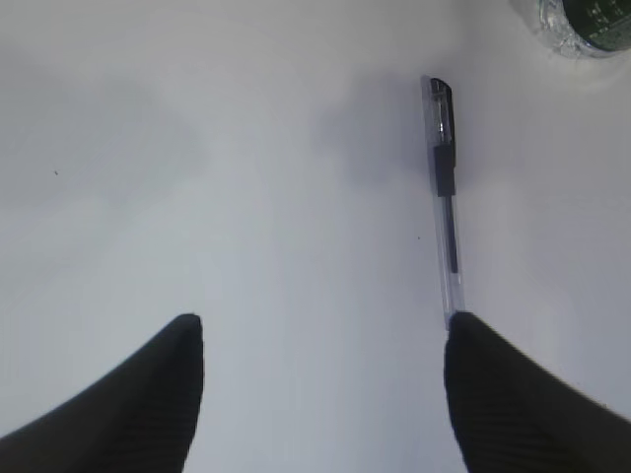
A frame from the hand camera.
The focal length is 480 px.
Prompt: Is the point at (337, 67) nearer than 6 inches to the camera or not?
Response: no

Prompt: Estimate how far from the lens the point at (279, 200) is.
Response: 11.0 inches

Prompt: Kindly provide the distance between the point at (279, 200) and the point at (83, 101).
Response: 4.7 inches

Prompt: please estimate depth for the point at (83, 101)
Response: 10.6 inches

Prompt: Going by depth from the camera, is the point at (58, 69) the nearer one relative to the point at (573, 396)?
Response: no

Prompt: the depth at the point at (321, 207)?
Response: 11.1 inches

